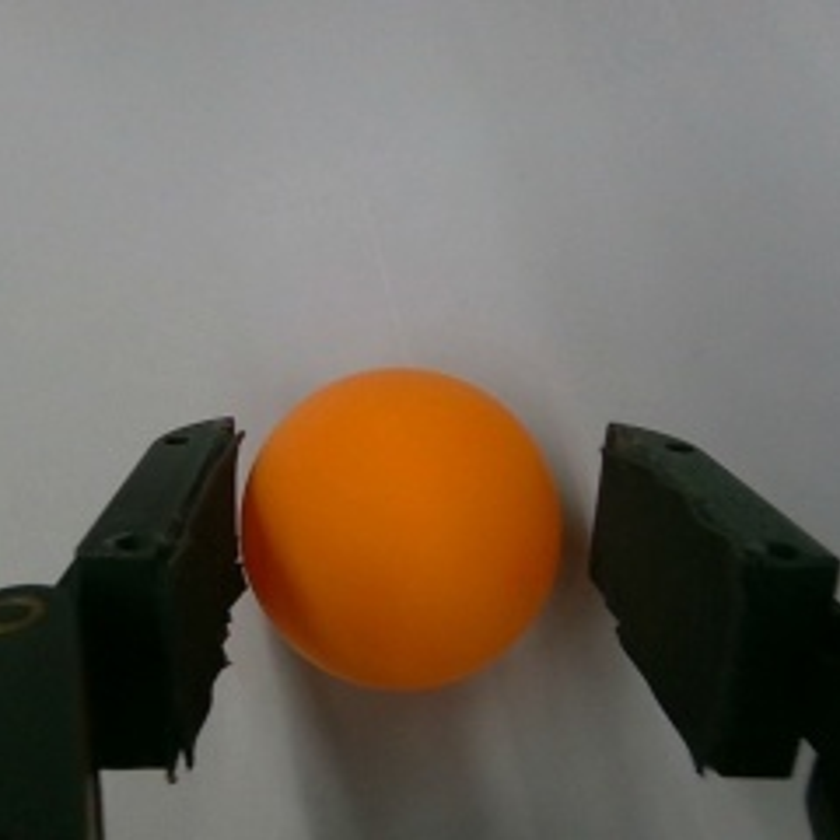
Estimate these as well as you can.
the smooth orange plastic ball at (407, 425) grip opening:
3.4 cm
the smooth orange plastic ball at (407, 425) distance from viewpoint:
8.1 cm
